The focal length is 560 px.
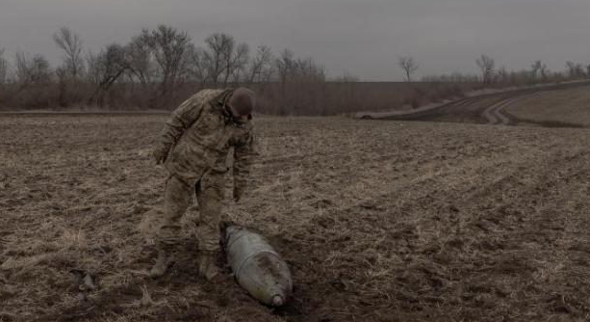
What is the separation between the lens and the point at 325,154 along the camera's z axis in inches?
665

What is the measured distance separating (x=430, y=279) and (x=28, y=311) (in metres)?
4.23

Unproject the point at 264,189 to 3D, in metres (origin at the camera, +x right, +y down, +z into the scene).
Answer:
(-0.60, 0.55, 10.89)

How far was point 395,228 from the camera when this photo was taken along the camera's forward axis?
331 inches

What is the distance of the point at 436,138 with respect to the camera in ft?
78.1

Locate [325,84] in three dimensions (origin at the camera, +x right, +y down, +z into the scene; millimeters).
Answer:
(3414, -8465, 61262)

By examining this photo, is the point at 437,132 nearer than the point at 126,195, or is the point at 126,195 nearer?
the point at 126,195

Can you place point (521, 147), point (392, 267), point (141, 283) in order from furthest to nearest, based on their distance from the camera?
point (521, 147) > point (392, 267) > point (141, 283)

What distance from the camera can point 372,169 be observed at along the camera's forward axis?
14035mm

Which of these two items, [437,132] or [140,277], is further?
[437,132]

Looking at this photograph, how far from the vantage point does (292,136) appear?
2327 centimetres

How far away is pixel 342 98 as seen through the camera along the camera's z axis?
191 ft

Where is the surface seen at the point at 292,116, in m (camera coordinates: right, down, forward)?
(-0.25, -4.01, 49.77)

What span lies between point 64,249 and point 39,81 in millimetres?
43169

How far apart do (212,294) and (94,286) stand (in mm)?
1169

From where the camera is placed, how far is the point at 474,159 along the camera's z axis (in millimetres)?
16429

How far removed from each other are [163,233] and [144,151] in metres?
10.7

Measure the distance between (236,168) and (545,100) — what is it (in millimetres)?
64527

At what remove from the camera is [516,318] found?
554 cm

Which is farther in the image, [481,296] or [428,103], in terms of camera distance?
[428,103]

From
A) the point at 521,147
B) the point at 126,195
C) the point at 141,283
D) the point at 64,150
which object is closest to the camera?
the point at 141,283

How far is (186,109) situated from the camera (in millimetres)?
5837

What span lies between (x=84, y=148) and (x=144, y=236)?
10.1 m
